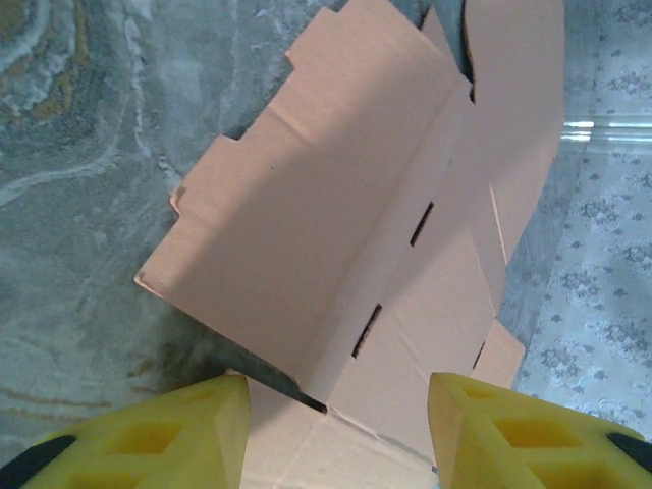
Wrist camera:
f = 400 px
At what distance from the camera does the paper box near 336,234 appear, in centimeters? about 11.6 cm
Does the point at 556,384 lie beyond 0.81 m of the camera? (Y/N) N
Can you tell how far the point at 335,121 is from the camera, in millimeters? about 109 mm
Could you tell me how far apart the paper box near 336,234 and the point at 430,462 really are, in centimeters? about 17.5 cm
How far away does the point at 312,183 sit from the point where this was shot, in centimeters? about 10.7 cm
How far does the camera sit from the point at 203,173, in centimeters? about 8.4 cm
